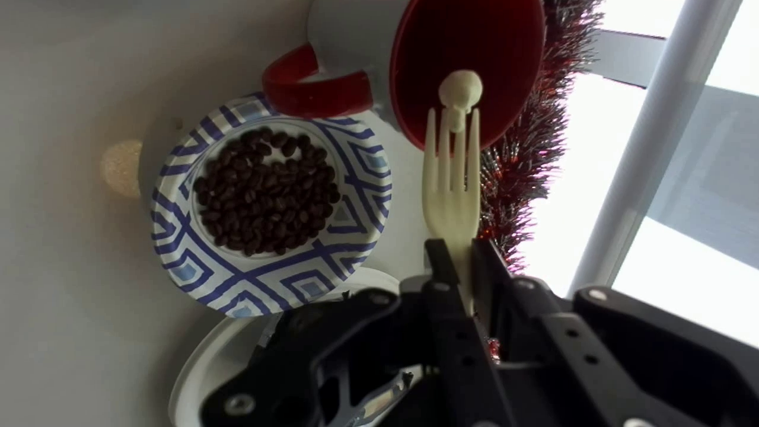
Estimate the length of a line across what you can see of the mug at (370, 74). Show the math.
Real size ≈ 13.8 cm
Endpoints: (263, 74), (536, 74)
Size in pixels = 536 − 263 = 273 px
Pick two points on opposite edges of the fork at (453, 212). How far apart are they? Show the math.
Real size ≈ 2.2 cm
Endpoints: (423, 212), (480, 212)
Size in pixels = 480 − 423 = 57 px
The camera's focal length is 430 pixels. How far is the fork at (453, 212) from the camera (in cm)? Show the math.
Distance = focal length × real size ÷ size in pixels = 430 × 2.2 ÷ 57 = 16.6 cm
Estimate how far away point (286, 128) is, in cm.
27.1
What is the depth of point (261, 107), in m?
0.23
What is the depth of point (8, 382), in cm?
26.3
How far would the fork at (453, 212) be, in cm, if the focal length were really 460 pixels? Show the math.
Distance = focal length × real size ÷ size in pixels = 460 × 2.2 ÷ 57 = 17.8 cm
